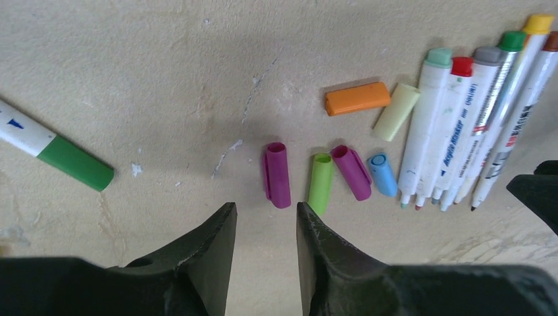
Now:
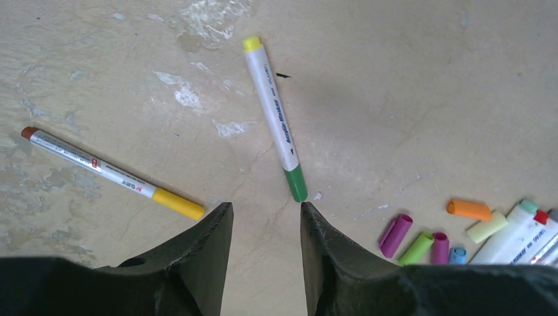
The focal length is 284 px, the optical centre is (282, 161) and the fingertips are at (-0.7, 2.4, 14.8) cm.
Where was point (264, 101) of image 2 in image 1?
out of view
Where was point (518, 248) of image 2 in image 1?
[450, 123]
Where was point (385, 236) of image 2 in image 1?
[266, 182]
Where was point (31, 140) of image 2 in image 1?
out of view
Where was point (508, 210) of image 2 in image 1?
[417, 75]
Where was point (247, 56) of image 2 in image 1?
out of view
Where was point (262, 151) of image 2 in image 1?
out of view
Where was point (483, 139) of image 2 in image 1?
out of view
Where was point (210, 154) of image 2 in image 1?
out of view
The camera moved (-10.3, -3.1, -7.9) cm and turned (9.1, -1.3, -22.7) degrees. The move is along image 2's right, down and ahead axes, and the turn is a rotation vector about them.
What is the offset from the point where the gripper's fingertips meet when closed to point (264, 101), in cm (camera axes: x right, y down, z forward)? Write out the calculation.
In image 1: out of view, so can't triangulate
Depth by eye ≈ 18.4 cm
Right of the camera = (x − centre x) × depth ÷ focal length = (264 − 282) × 18.4 ÷ 284 = -1.2 cm
Down from the camera = (y − centre y) × depth ÷ focal length = (101 − 161) × 18.4 ÷ 284 = -3.9 cm
From the fingertips = (right, down, depth) − fingertips = (-1.2, -3.9, 18.4) − (-0.7, 2.4, 14.8) = (-0.5, -6.3, 3.6) cm
Between the fingers? no
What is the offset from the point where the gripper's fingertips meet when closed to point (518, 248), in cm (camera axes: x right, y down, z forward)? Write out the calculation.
In image 1: (450, 123)
Lens distortion: small
With the camera's turn undone = (450, 123) rotated by (-9.1, 1.3, 22.7) degrees = (453, 238)
Parallax in x = 453 − 518 = -65 px
Pixels from centre = 453 − 282 = 171 px
Depth = (focal length × move right − pixels from centre × move ahead) ÷ parallax = (284 × (-10.3) − 171 × (-7.9)) ÷ (-65) = (-2925.2 − (-1350.9)) ÷ (-65) = -1574.3 ÷ (-65) = 24.2 cm
Right of the camera ≈ 20.4 cm
Down from the camera ≈ 7.6 cm
From the fingertips = (right, down, depth) − fingertips = (20.4, 7.6, 24.2) − (-0.7, 2.4, 14.8) = (21.1, 5.2, 9.4) cm
Between the fingers? no
